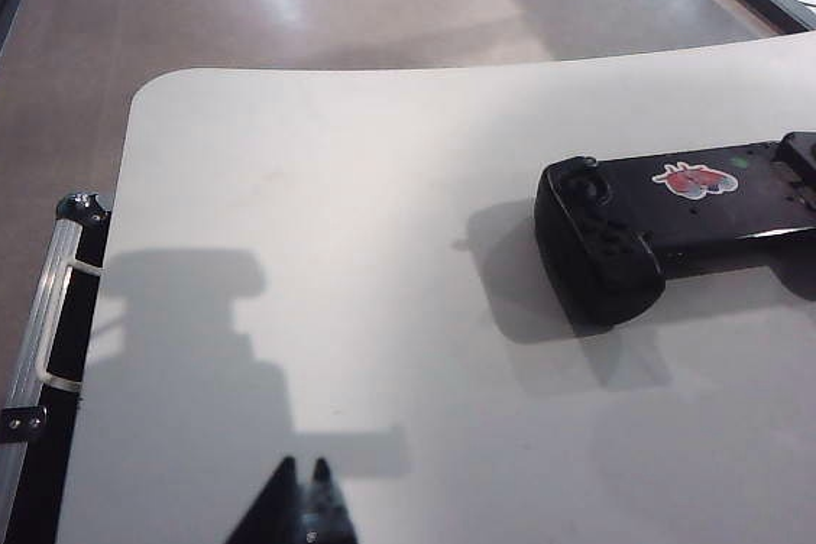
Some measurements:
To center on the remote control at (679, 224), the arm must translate right.
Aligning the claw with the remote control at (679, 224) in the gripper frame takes 7 in right and 4 in down.
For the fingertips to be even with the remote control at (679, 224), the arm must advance 11 in.
